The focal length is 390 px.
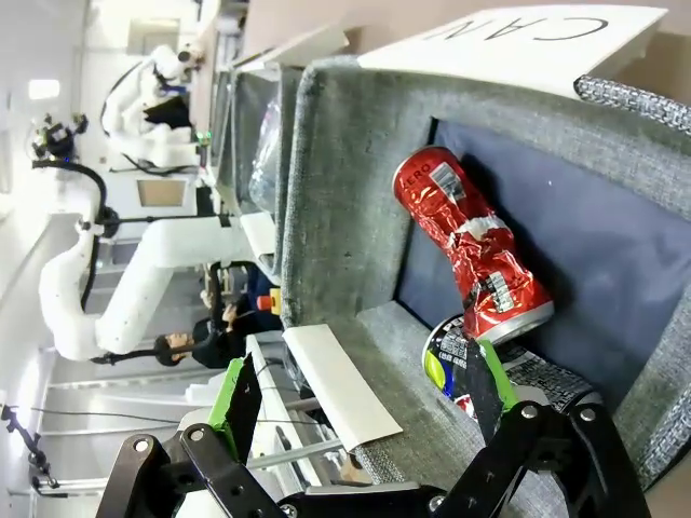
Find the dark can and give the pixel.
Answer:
(507, 372)

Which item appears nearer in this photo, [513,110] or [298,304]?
[513,110]

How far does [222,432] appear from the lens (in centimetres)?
10.3

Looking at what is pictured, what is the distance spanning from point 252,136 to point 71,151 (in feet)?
1.93

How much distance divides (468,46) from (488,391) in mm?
134

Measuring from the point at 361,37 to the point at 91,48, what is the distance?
503.3 centimetres

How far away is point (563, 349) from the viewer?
198 millimetres

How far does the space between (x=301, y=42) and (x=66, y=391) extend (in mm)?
3653

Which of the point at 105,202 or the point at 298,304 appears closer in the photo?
the point at 298,304

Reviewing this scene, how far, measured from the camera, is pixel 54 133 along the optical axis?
735 mm

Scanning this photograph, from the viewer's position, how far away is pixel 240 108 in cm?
55.6

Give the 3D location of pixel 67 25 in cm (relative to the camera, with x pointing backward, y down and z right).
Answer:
(-287.1, -261.9, -308.3)

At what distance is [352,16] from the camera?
39.0 centimetres

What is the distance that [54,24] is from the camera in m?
2.55

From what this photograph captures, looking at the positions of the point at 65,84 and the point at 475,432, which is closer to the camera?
the point at 475,432

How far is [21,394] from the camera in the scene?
2075mm

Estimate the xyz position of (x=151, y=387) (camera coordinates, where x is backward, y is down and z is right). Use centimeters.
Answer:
(-310.1, 109.9, -178.3)

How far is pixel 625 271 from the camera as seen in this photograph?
16.1 cm
